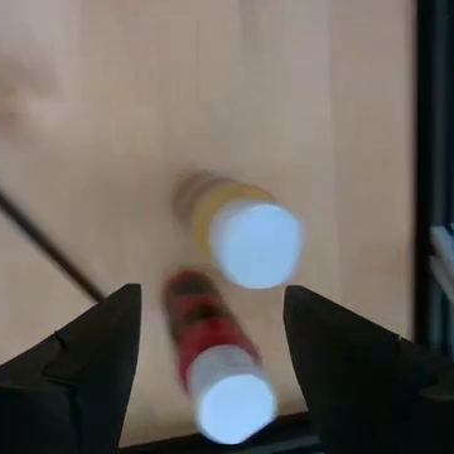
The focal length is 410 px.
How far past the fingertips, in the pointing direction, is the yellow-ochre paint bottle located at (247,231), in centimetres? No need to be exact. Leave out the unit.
2

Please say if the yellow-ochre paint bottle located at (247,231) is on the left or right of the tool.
right

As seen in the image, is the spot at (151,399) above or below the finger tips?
below

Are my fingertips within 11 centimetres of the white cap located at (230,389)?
yes

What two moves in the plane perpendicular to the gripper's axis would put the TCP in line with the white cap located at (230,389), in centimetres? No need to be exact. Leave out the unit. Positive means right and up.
(1, -4)

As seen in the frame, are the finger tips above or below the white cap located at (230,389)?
above

